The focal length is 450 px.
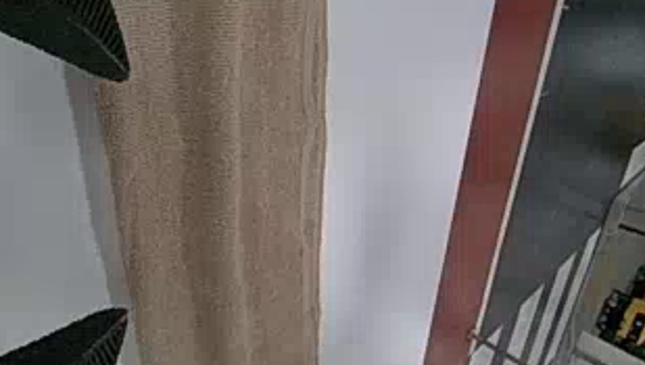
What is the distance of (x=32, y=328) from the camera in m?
0.242

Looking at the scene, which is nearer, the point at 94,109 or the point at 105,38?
the point at 105,38

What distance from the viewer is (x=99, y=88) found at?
21.9 cm

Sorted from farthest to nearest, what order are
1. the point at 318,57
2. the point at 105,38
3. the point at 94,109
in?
the point at 318,57
the point at 94,109
the point at 105,38

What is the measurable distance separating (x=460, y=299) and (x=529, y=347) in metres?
2.760

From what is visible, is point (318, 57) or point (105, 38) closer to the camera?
point (105, 38)

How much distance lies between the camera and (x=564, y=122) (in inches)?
136.18

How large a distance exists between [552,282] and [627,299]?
4405mm

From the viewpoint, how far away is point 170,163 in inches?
10.12

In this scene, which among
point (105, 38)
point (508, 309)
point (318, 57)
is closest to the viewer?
point (105, 38)

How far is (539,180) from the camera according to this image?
350.1cm

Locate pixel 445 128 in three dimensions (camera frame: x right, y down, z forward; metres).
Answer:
(0.132, -0.058, 0.494)

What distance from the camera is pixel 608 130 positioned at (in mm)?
4542

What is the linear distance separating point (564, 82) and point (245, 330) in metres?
3.410

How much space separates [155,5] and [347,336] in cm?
39.9

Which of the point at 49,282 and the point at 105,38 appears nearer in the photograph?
the point at 105,38

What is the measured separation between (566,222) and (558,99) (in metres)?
1.870

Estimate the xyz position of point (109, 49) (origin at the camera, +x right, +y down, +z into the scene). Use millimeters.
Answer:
(-80, -50, 168)

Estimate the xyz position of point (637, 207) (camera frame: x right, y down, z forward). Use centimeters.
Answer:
(457.4, 36.7, 666.3)

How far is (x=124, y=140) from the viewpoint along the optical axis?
232 mm

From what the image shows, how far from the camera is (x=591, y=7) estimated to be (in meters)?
3.070

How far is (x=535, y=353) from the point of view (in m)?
5.589

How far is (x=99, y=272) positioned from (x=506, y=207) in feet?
10.628
